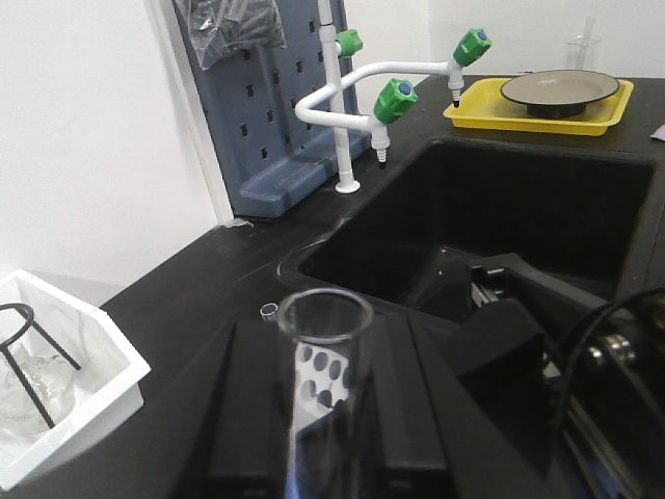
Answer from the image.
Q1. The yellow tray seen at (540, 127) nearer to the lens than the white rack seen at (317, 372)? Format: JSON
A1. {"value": false}

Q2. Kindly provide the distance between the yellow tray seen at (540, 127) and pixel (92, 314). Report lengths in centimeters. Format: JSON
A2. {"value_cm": 84.9}

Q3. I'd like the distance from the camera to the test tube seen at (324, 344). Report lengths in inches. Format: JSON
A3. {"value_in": 4.0}

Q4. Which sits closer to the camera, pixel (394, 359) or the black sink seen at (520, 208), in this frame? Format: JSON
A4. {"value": "pixel (394, 359)"}

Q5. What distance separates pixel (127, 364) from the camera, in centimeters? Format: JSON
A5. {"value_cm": 52.9}

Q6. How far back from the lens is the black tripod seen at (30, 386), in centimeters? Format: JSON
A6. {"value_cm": 49.8}

